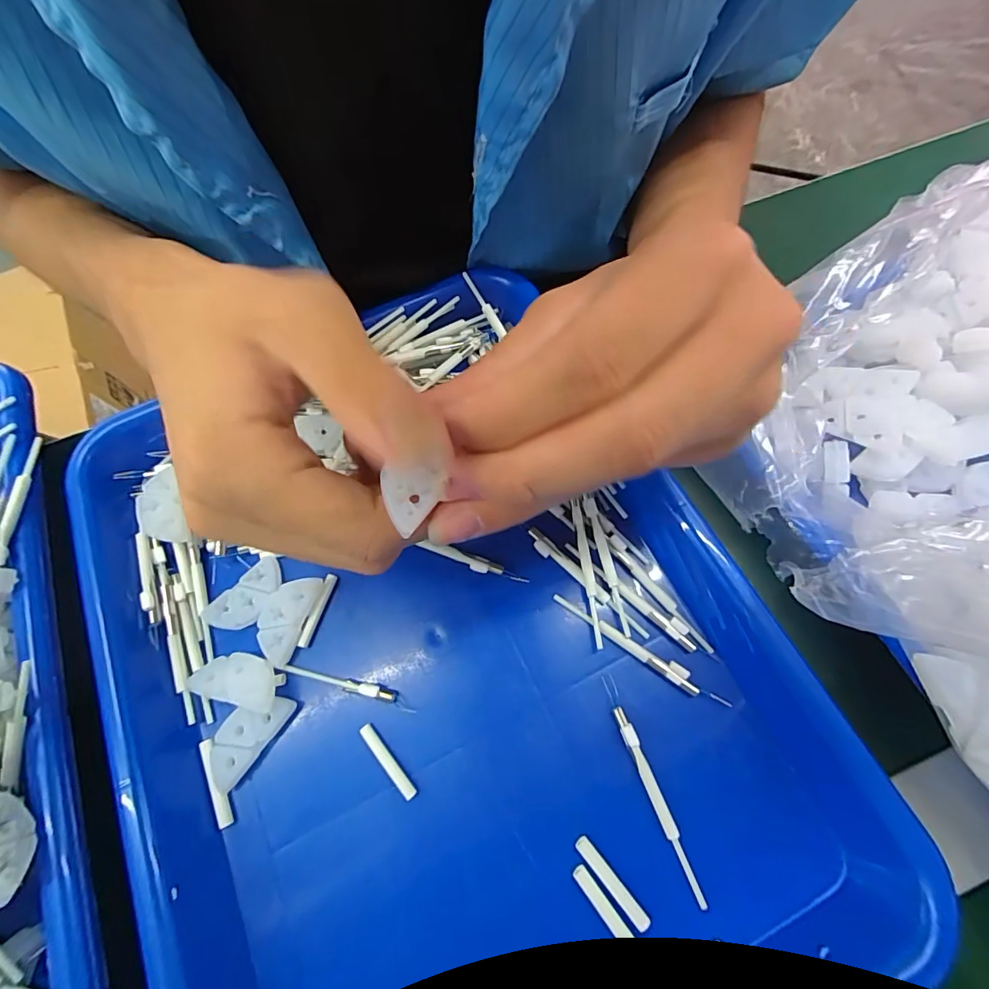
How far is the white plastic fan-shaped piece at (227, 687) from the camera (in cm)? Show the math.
Edge pixels: (189, 677), (274, 699)
Physical size ≈ 3.7 cm
Size in the image = √((274 − 189)² + (699 − 677)²) = 88 px
Focal length ≈ 480 px
Depth = focal length × physical size / size in the image = 480 × 3.7 / 88 = 20.2 cm
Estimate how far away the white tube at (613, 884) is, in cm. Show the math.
Edge pixels: (576, 840), (646, 931)
Physical size ≈ 4.2 cm
Size in the image = √((646 − 576)² + (931 − 840)²) = 115 px
Depth = focal length × physical size / size in the image = 480 × 4.2 / 115 = 17.5 cm
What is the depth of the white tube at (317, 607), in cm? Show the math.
Edge pixels: (333, 574), (301, 648)
Physical size ≈ 3.7 cm
Size in the image = √((333 − 301)² + (648 − 574)²) = 81 px
Depth = focal length × physical size / size in the image = 480 × 3.7 / 81 = 21.9 cm
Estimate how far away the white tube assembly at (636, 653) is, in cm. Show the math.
Edge pixels: (558, 595), (722, 705)
Physical size ≈ 8.6 cm
Size in the image = √((722 − 558)² + (705 − 595)²) = 197 px
Depth = focal length × physical size / size in the image = 480 × 8.6 / 197 = 21.0 cm
